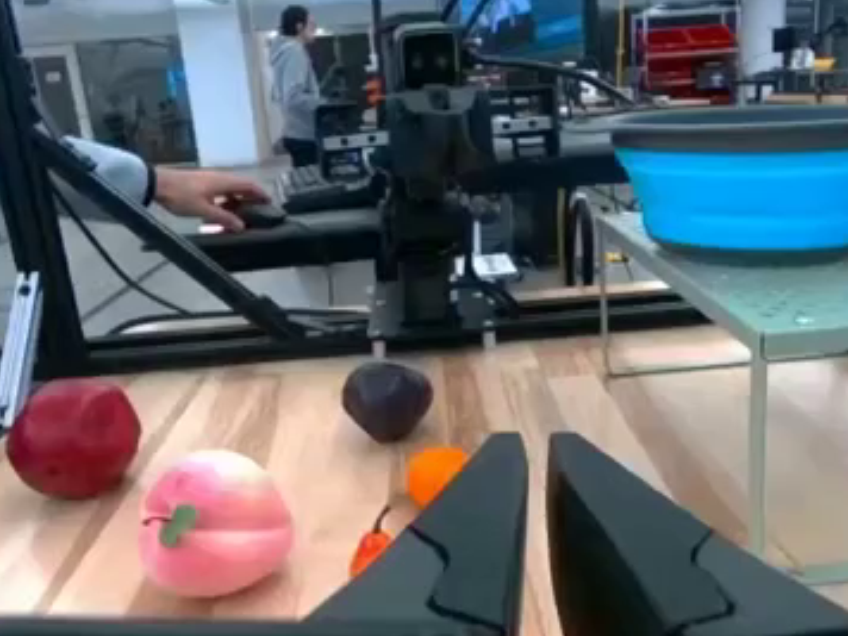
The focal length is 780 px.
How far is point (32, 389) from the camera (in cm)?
71.9
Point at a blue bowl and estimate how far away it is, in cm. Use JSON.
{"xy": [772, 177], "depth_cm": 39.9}
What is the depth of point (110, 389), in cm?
53.2
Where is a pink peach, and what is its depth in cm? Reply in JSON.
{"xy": [232, 551], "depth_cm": 38.5}
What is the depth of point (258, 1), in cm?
422.3
